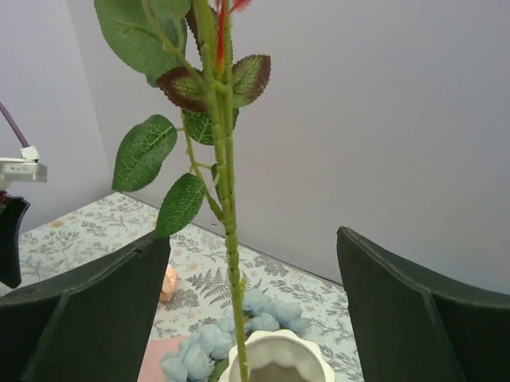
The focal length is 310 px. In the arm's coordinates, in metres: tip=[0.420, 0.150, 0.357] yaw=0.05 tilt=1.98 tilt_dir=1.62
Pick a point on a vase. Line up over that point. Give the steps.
Vase: pixel (279, 357)
Where the gripper would land: (252, 234)
Offset right in the picture ≈ 0.017 m
Offset up in the picture ≈ 0.025 m (measured parallel to the ground, though from here the point appears below the landing spot)
Picture right, in the arm's axes = (cos(yaw), sin(yaw)) = (cos(0.05), sin(0.05)) = (0.999, 0.050)
Picture up, in the arm's axes = (-sin(yaw), cos(yaw)) = (-0.050, 0.999)
Move = offset right × picture right + offset up × picture up = 0.017 × (0.999, 0.050) + 0.025 × (-0.050, 0.999) = (0.016, 0.026) m
Target = tip + move = (0.420, 0.150) + (0.016, 0.026) = (0.436, 0.176) m
Length of the move = √(0.016² + 0.026²) = 0.031 m
Already lined up (within 0.02 m)? 0.031 ≥ 0.02, so no
